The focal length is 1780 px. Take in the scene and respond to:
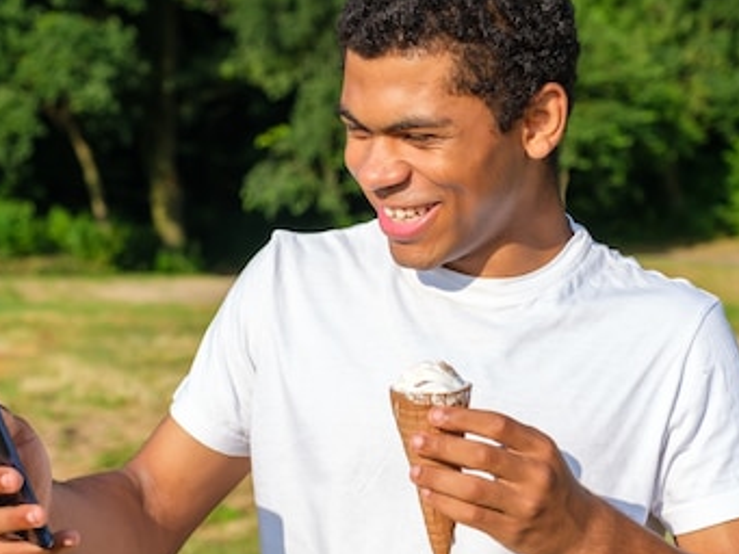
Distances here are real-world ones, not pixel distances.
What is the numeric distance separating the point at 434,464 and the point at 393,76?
2.00 feet

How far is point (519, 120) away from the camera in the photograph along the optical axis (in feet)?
7.53

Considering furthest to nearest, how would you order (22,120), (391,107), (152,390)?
(22,120), (152,390), (391,107)

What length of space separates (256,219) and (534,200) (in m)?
34.8

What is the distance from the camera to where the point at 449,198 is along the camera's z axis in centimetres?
226

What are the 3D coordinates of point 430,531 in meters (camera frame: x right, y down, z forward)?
(0.07, 0.30, 2.09)

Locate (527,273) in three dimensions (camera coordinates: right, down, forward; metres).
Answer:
(0.21, 0.00, 2.33)

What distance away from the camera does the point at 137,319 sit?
1804cm

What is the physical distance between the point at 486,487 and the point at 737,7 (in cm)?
3046

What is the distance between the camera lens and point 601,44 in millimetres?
29733

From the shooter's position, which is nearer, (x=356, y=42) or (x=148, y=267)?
(x=356, y=42)

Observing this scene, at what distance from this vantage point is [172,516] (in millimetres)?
2541

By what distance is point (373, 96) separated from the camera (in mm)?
2251

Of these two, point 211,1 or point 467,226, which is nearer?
point 467,226

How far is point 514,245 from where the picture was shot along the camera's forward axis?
91.6 inches

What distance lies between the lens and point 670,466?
2.21 meters

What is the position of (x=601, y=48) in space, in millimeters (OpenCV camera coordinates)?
(3857, -3806, 29764)

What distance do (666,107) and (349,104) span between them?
29.5m

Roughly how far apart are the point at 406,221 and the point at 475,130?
146mm

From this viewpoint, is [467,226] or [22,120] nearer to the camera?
[467,226]

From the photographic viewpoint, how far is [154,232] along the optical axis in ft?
107

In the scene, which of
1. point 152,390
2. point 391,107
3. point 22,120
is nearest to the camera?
point 391,107

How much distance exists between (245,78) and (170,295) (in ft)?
40.4
